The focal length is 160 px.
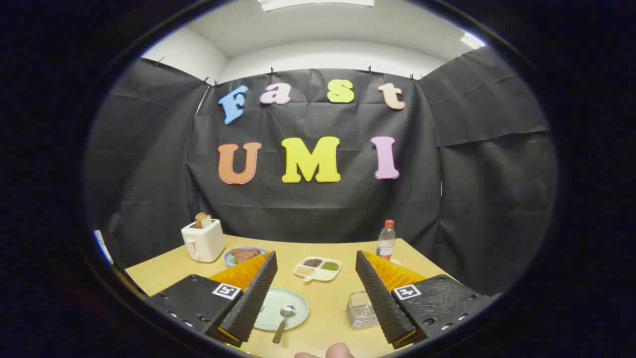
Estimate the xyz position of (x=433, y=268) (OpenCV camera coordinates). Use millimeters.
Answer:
(415, 370, 401)

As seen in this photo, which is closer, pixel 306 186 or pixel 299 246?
pixel 299 246

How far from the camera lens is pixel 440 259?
0.750m

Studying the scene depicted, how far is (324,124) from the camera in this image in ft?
3.329

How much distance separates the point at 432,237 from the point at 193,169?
74.74 inches

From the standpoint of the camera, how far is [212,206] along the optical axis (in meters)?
0.946

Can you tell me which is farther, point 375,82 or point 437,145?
point 375,82

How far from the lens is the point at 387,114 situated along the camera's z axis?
1016mm

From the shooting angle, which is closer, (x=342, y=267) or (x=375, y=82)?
(x=342, y=267)

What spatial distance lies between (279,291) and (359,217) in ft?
2.340

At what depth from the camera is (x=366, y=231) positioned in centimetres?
94.1

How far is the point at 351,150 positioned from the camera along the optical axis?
0.995m

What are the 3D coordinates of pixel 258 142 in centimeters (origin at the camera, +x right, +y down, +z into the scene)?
(-44.3, -31.5, 100.9)

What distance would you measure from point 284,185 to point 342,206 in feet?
1.259

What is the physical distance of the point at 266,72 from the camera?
3.596 ft

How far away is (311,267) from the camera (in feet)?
1.691

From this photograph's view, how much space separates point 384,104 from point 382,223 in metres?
1.002

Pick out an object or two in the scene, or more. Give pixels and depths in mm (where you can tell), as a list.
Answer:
- spoon (282, 318)
- pale green plate (293, 298): 314 mm
- white toaster (203, 240): 443 mm
- wire cutlery holder (360, 311)
- white divided dish (318, 269): 504 mm
- bottle (386, 240): 469 mm
